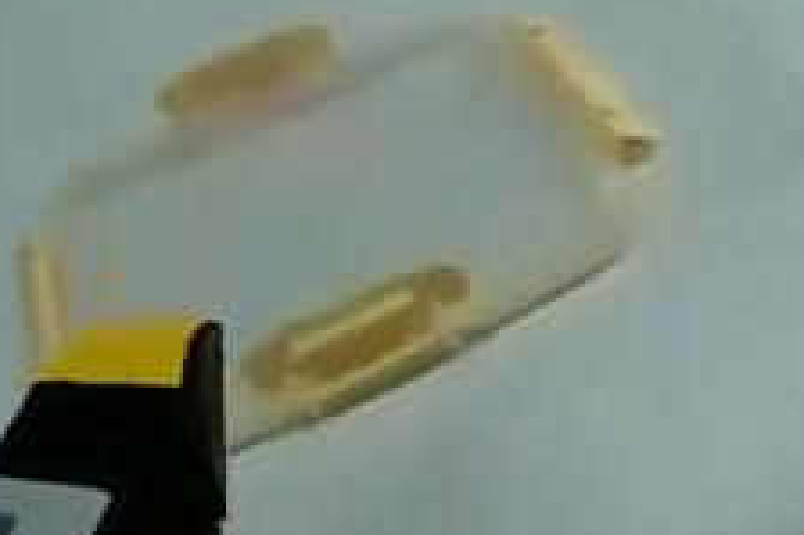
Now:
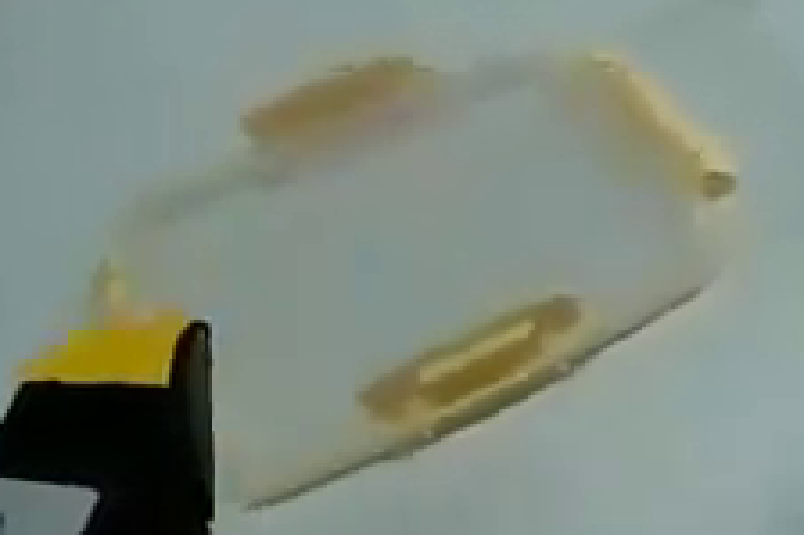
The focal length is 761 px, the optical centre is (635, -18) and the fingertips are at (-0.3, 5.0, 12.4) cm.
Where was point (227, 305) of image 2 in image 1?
[150, 285]
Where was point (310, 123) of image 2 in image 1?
[224, 98]
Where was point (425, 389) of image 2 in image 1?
[299, 362]
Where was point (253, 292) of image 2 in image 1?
[164, 269]
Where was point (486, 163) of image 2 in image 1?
[394, 132]
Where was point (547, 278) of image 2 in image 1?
[436, 247]
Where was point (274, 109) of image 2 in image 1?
[188, 84]
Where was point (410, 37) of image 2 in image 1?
[343, 10]
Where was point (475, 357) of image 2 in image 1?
[348, 329]
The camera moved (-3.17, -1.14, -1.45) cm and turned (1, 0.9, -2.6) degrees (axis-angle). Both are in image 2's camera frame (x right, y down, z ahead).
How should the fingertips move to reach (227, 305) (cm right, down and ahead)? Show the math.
Match in image 1: (150, 285)
Lens distortion: too large to triangulate
Depth ≈ 19.4 cm
Right of the camera ≈ -12.5 cm
Down from the camera ≈ 9.9 cm
From the fingertips = (right, down, depth) - fingertips = (-12.5, 9.9, 19.4) - (-0.3, 5.0, 12.4) = (-12.2, 4.9, 7.0) cm
Between the fingers? no
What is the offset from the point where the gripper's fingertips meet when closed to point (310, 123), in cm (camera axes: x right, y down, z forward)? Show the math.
Match in image 1: (224, 98)
Lens distortion: too large to triangulate
Depth ≈ 22.8 cm
Right of the camera ≈ -10.5 cm
Down from the camera ≈ 4.6 cm
From the fingertips = (right, down, depth) - fingertips = (-10.5, 4.6, 22.8) - (-0.3, 5.0, 12.4) = (-10.2, -0.4, 10.4) cm
Between the fingers? no
